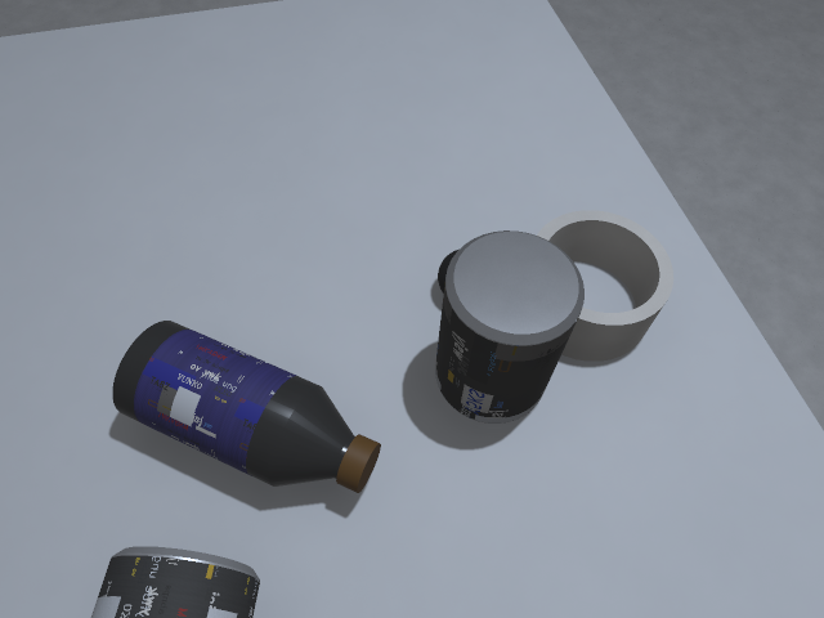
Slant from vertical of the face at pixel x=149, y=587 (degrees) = 85
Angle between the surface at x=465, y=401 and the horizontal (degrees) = 90
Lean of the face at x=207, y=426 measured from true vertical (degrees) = 43
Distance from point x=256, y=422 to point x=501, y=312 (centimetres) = 14.3
